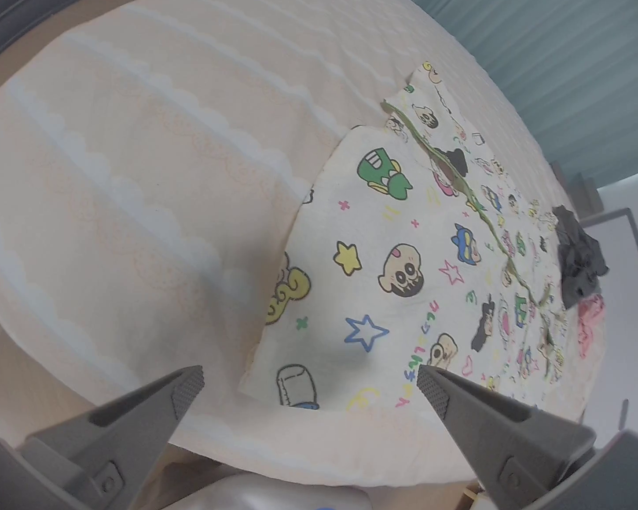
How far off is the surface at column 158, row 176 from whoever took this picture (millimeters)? 111
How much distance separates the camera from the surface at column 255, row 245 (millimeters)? 127
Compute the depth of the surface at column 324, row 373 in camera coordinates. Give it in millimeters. 123
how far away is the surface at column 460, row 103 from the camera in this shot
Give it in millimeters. 364
